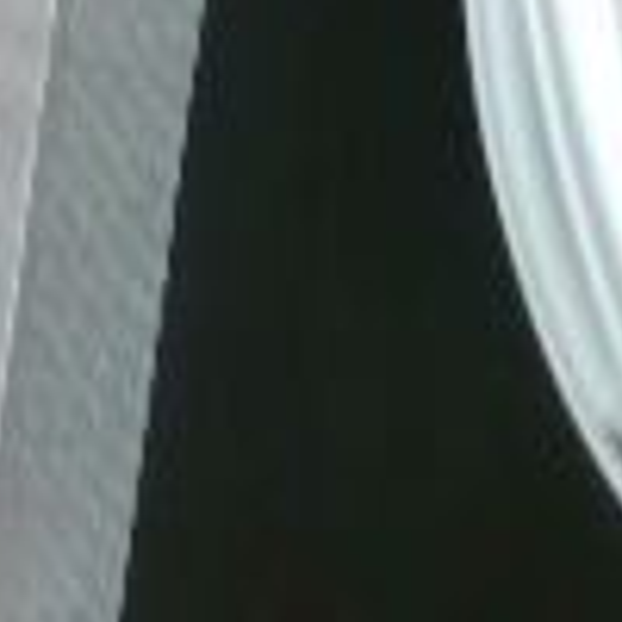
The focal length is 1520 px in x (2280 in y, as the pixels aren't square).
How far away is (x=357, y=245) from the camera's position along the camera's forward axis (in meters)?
0.440

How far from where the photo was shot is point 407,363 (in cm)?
43.8

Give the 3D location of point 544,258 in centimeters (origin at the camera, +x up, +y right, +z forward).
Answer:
(1.0, 6.4, 41.8)

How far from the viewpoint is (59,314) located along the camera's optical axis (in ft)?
1.460

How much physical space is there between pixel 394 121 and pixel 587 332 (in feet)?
0.233

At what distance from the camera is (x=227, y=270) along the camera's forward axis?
44.2 centimetres

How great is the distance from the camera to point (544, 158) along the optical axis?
40.5 centimetres

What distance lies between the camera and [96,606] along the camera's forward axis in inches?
17.43

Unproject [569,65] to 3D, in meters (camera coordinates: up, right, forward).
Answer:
(0.028, 0.044, 0.261)

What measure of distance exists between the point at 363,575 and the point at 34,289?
0.109 metres

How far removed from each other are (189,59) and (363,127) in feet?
0.171

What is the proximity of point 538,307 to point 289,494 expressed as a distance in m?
0.080

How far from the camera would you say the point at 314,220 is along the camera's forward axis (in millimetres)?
441

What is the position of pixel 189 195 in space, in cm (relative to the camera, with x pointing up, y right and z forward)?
(2.2, -3.5, 44.3)

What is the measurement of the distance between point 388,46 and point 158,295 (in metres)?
0.082

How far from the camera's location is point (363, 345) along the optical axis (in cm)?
43.9

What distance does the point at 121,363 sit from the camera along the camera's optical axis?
0.444 meters

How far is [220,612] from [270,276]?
0.216 ft
